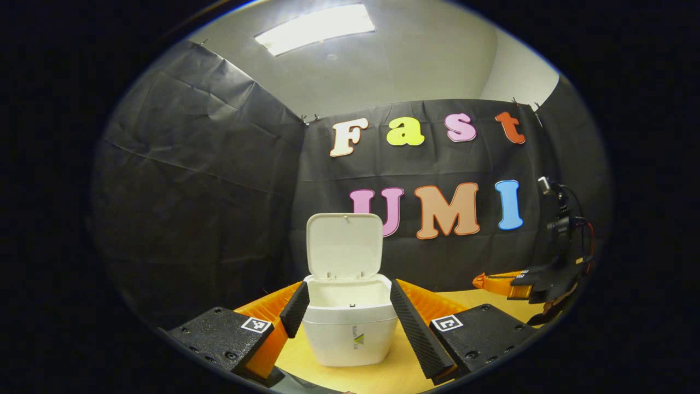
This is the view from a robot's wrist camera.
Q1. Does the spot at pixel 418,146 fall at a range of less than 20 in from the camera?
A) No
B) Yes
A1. A

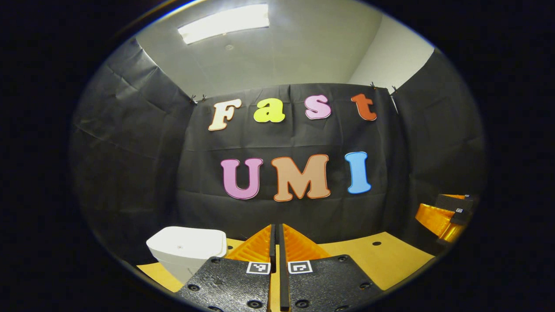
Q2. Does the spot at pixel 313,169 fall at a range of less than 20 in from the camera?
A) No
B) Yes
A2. A

